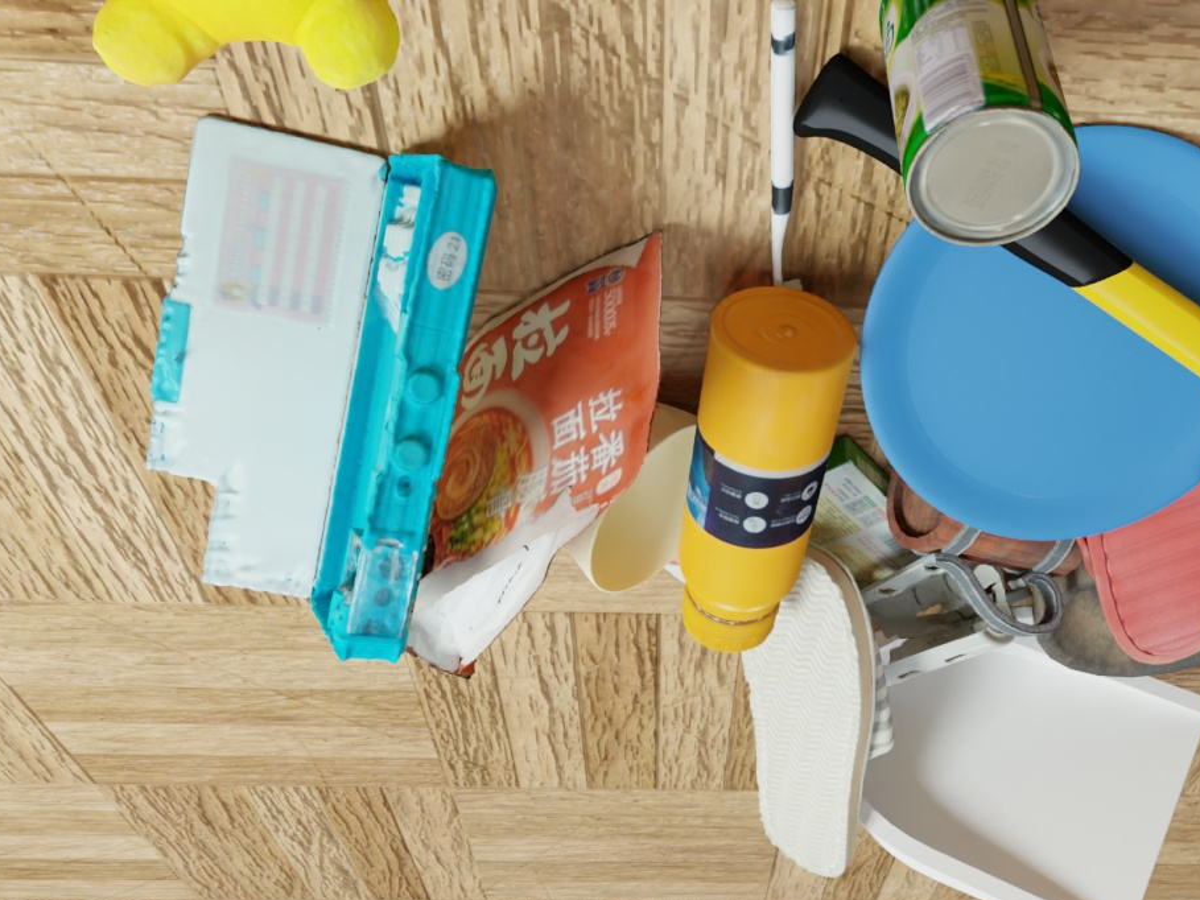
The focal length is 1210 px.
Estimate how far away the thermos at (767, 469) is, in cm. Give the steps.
Opposite edges: (790, 289), (735, 653)
Actual size across the view ≈ 21.2 cm
Size in the image = √((790 - 735)² + (653 - 289)²) = 368 px
Depth = focal length × actual size / size in the image = 1210 × 21.2 / 368 = 69.7 cm
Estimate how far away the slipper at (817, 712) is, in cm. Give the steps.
Opposite edges: (810, 549), (810, 873)
Actual size across the view ≈ 22.5 cm
Size in the image = 873 - 549 = 324 px
Depth = focal length × actual size / size in the image = 1210 × 22.5 / 324 = 84.0 cm
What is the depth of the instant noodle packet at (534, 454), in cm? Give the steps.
Opposite edges: (658, 234), (427, 662)
Actual size across the view ≈ 25.5 cm
Size in the image = √((658 - 427)² + (662 - 234)²) = 486 px
Depth = focal length × actual size / size in the image = 1210 × 25.5 / 486 = 63.5 cm
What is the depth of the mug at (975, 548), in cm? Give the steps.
Opposite edges: (886, 495), (1079, 566)
Actual size across the view ≈ 12.8 cm
Size in the image = √((1079 - 886)² + (566 - 495)²) = 206 px
Depth = focal length × actual size / size in the image = 1210 × 12.8 / 206 = 75.2 cm
